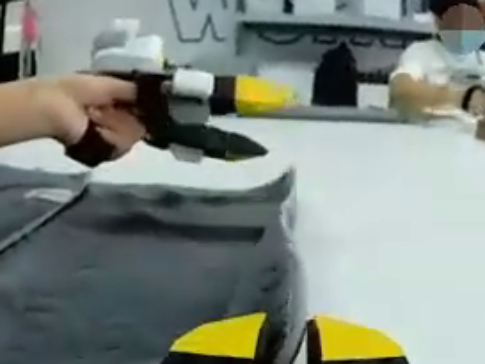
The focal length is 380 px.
As the crow flies, point x=483, y=306 to the dark grey towel at pixel x=93, y=274 is 254 mm.
Point x=483, y=306 and the dark grey towel at pixel x=93, y=274 differ in depth, and the closer of them is point x=483, y=306.
Between point x=431, y=250 and point x=444, y=25, the distance is 1365 mm.
Measured from the camera, point x=444, y=25 sits behind point x=210, y=292 by 1034 mm.
Point x=431, y=250 has a depth from the camera of 273 mm.
The 3D distance between point x=416, y=276 and point x=210, y=292 comes to 142 mm.
Point x=173, y=24 is at a depth of 2654 mm.
Point x=416, y=276 and point x=358, y=94 differ in depth, and the closer of them is point x=416, y=276.
